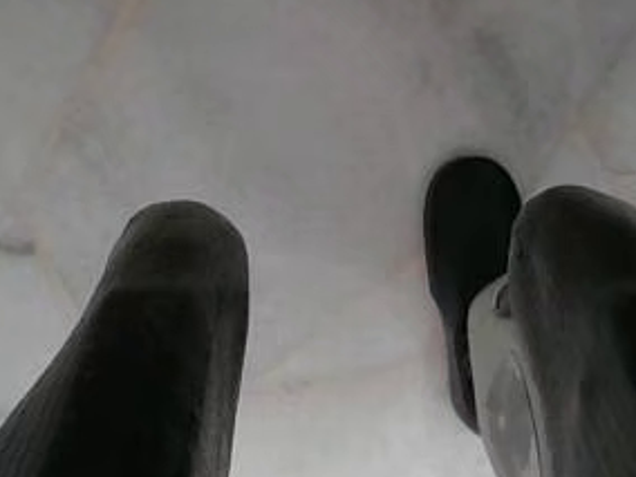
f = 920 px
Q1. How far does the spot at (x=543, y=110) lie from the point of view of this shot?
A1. 24.6 inches

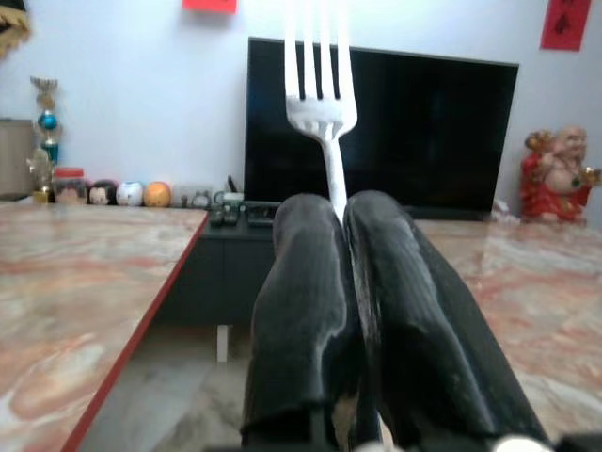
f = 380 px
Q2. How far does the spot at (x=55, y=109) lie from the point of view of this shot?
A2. 58.2 inches

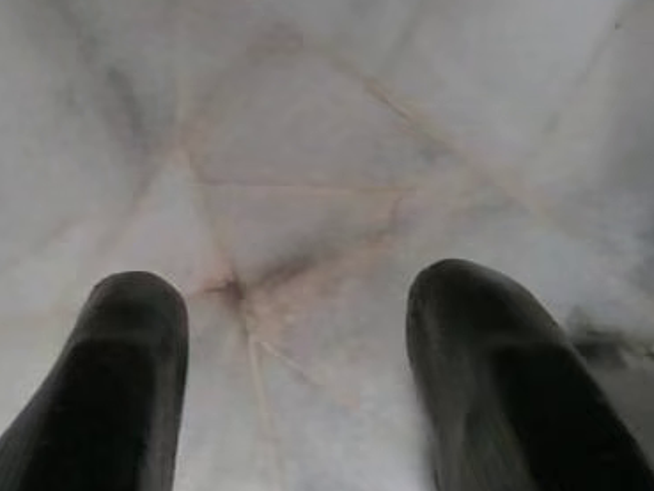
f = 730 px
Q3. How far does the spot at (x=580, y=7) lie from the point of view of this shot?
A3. 25.6 inches

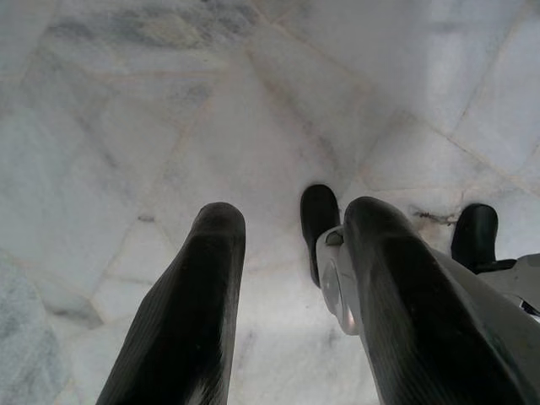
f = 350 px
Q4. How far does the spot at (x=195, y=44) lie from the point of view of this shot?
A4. 24.2 inches

